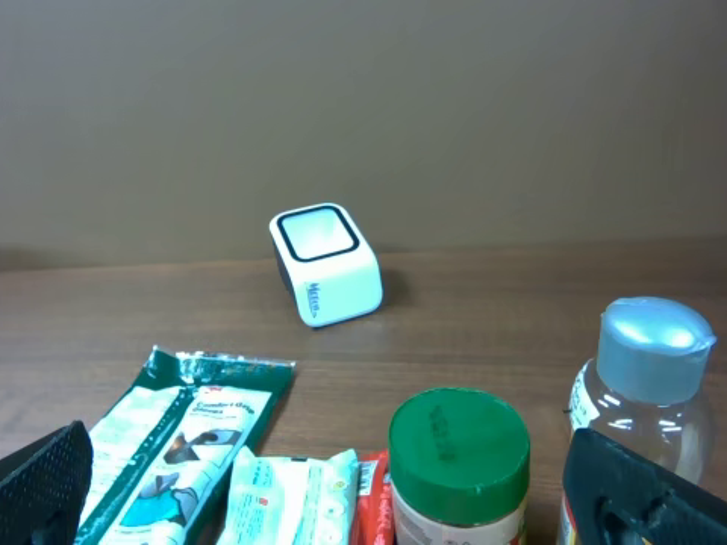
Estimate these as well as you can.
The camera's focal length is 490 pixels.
depth from camera for the spot at column 368, row 223
(Unit: inches) Digits only. 24.8
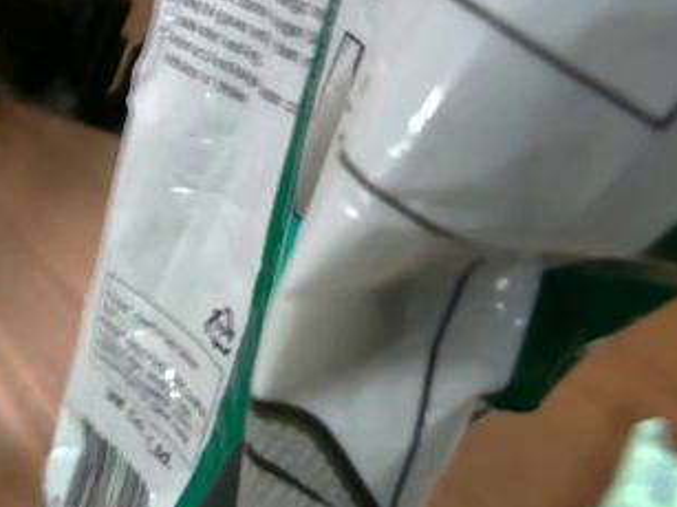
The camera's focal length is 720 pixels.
depth from camera for the spot at column 667, row 433
(Unit: inches) Digits only. 16.5
